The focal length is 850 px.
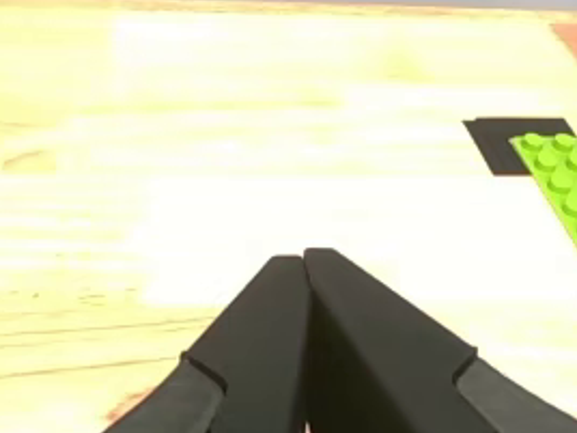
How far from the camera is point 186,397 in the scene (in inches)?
2.64

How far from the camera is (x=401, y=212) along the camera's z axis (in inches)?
14.45

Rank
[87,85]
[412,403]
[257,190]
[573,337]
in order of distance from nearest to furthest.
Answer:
[412,403], [573,337], [257,190], [87,85]

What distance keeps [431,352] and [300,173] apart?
303 mm

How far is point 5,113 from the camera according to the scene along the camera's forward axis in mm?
384

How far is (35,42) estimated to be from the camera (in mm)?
434

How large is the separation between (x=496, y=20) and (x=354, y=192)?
209 mm

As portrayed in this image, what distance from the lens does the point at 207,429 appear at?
62 mm

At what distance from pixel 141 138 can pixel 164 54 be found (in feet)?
0.255

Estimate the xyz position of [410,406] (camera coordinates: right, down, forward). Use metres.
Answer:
(0.009, 0.015, 0.068)

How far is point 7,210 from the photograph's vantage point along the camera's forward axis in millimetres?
334

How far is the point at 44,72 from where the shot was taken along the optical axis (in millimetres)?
414

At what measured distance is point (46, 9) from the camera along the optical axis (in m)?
0.462

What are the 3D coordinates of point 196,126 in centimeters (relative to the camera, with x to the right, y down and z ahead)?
(-4.3, -4.3, 39.6)

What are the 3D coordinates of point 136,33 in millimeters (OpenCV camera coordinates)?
(-83, -100, 453)

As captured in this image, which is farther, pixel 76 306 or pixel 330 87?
pixel 330 87

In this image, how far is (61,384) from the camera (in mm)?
275

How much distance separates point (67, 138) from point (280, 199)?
0.100 meters

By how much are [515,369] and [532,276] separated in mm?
51

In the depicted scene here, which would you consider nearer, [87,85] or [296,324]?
[296,324]

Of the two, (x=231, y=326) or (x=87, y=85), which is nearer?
(x=231, y=326)

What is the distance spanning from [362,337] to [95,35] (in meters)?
0.399

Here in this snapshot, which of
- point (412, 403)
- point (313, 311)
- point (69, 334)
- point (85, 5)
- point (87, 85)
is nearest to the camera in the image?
point (412, 403)
